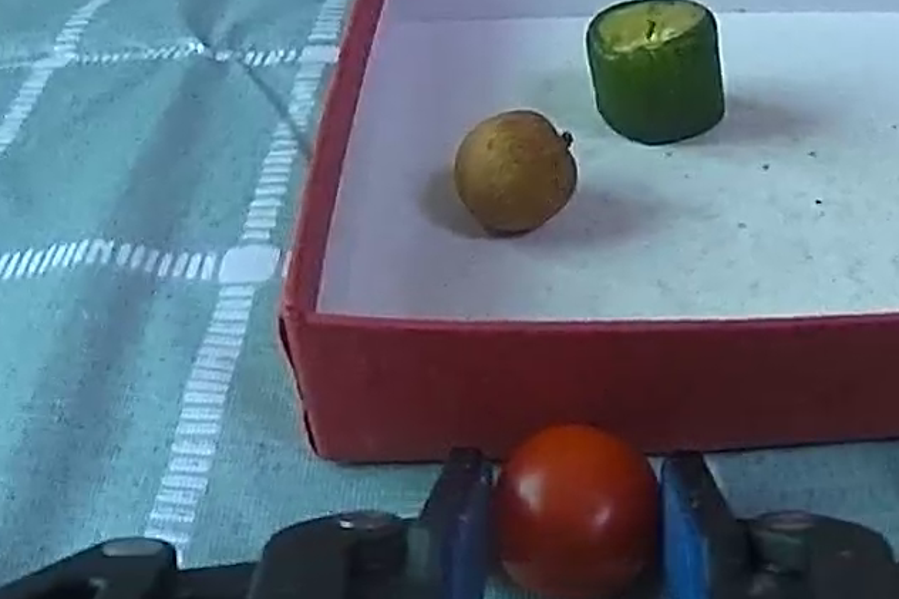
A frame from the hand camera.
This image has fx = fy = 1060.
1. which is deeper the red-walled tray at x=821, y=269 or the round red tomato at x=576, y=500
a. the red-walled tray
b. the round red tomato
a
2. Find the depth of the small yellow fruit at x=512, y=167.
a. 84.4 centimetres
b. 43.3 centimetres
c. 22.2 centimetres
c
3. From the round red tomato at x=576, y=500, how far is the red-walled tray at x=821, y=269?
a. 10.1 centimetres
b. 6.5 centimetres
a
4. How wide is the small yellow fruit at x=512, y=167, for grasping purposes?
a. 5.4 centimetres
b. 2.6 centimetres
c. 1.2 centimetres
b
